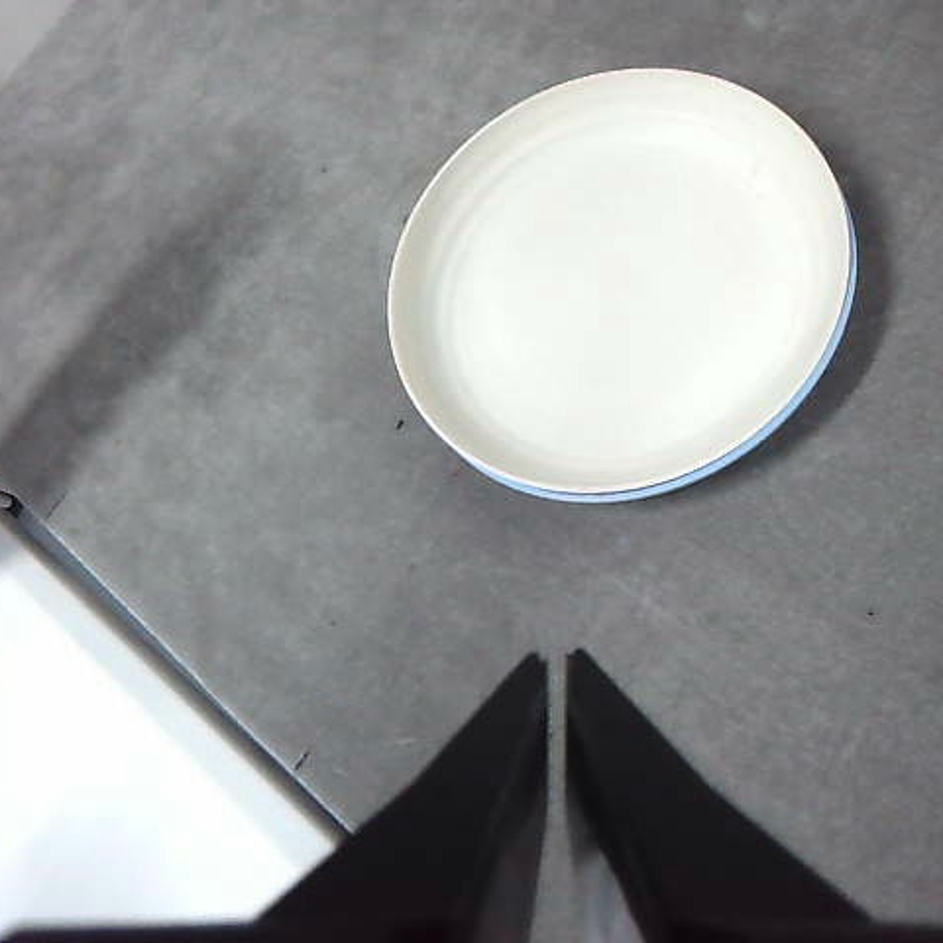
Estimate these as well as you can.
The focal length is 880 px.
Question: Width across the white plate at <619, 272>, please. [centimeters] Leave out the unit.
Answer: 20.0

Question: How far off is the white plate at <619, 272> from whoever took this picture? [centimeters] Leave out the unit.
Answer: 41.0

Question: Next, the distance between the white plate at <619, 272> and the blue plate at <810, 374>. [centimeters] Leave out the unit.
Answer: 11.1

